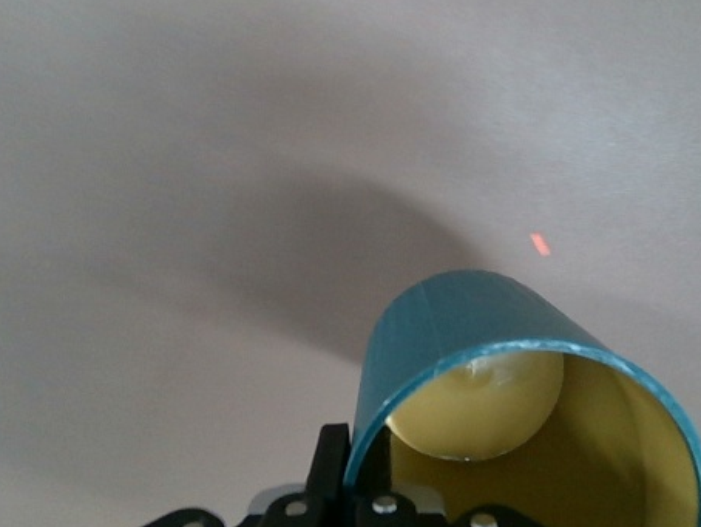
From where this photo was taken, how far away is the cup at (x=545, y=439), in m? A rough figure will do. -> 0.21 m
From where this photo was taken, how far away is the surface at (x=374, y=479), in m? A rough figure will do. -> 0.13 m
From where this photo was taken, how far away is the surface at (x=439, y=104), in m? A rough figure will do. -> 0.25 m
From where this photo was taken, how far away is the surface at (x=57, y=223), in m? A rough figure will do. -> 0.28 m
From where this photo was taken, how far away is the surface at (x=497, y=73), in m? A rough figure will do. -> 0.24 m
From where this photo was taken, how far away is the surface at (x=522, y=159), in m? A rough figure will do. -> 0.25 m
